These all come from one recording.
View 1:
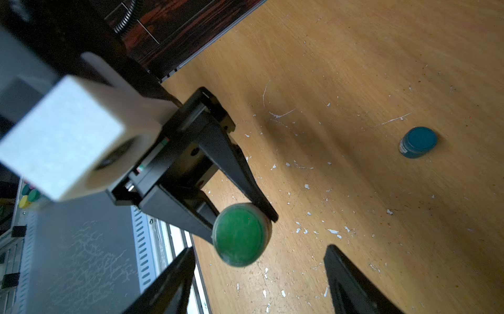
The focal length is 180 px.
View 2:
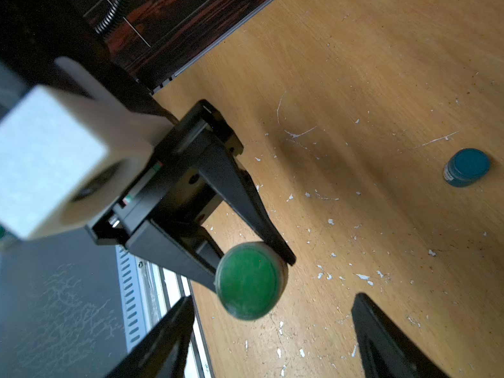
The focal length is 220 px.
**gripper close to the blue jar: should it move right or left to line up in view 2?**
Right

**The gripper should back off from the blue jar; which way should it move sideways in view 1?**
Left

